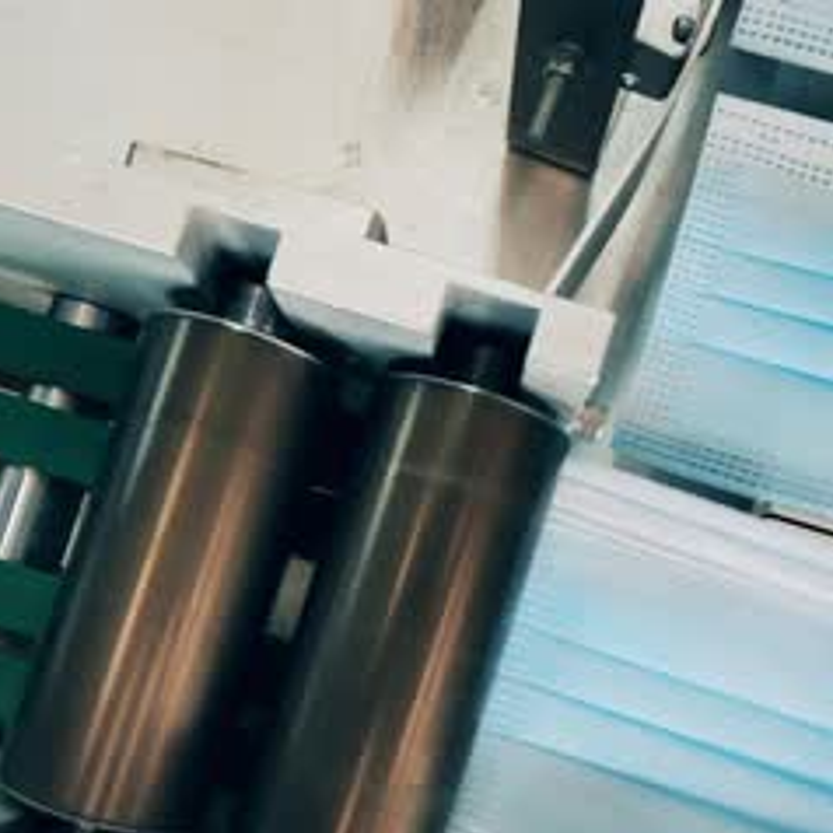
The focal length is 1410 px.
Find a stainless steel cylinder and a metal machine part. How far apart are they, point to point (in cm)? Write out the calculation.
Stainless steel cylinder: at (404, 642), depth: about 28.5 cm
Metal machine part: at (169, 575), depth: about 28.3 cm
Offset across the image: about 4.9 cm
Depth offset = 28.5 - 28.3 = 0.2 cm
Total distance = sqrt(offset across the image^2 + depth offset^2) = sqrt(4.9^2 + 0.2^2) = 4.9 cm
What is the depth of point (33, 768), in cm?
28.6
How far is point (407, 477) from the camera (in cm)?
28.5
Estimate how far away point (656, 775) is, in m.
0.353
